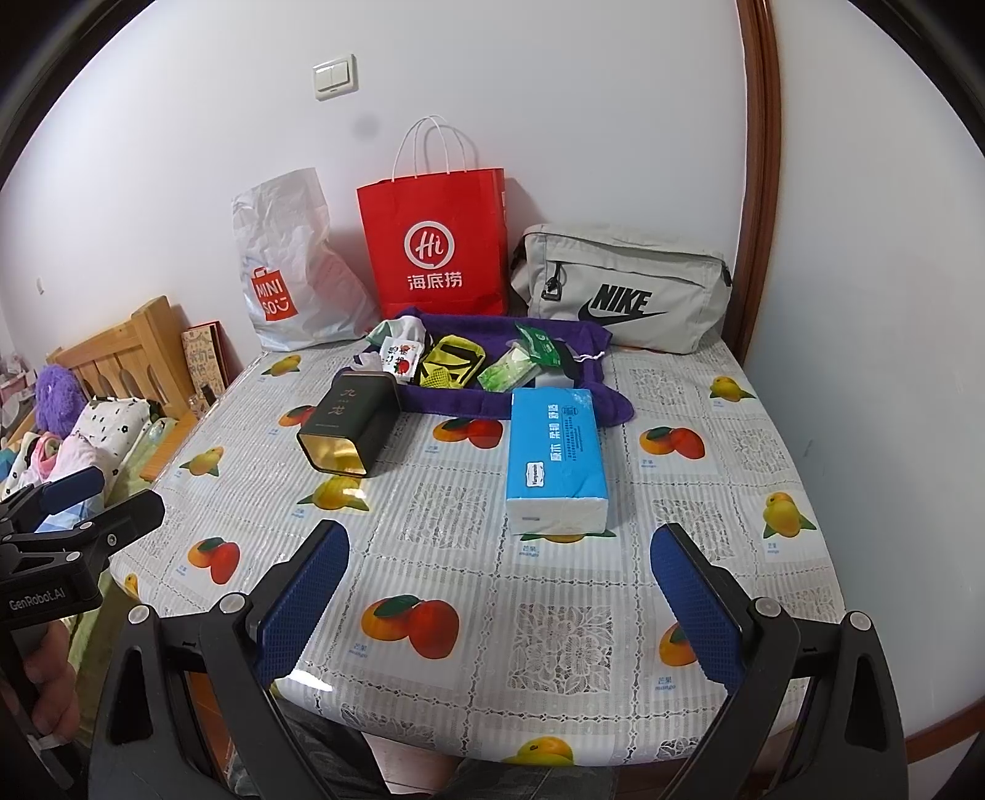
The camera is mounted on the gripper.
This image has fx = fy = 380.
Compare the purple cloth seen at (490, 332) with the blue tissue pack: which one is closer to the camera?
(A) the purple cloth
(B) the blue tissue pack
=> (B) the blue tissue pack
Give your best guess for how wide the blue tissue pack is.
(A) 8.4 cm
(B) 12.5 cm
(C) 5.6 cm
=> (A) 8.4 cm
